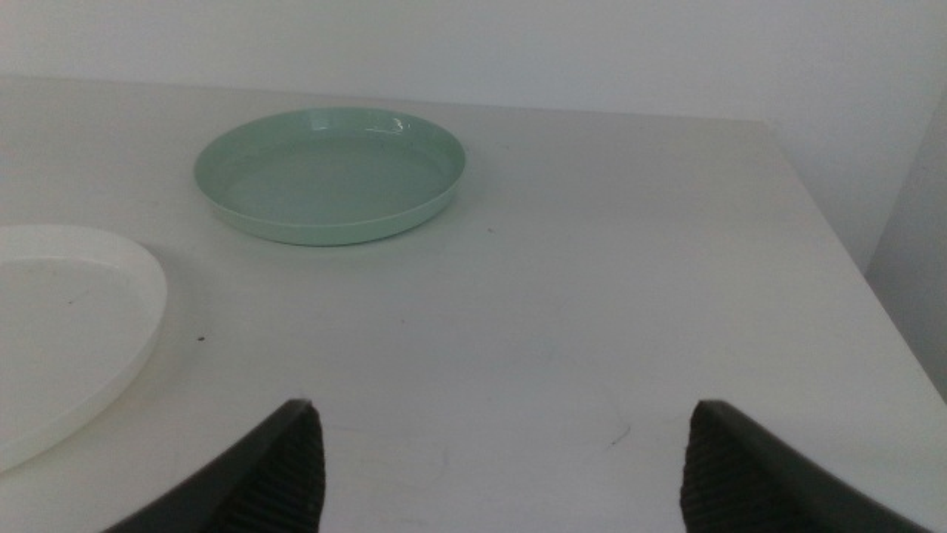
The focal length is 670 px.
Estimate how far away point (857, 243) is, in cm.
66.1
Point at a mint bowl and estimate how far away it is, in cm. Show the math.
Location: (333, 175)
Opposite edges: (194, 176), (460, 176)
Size in the image = 460 - 194 = 266 px
Real size: about 17.8 cm
Distance = focal length * real size / size in the image = 670 * 17.8 / 266 = 44.8 cm
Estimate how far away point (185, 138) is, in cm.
53.0
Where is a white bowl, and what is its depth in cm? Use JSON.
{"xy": [61, 326], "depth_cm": 34.2}
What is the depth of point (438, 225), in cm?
44.0
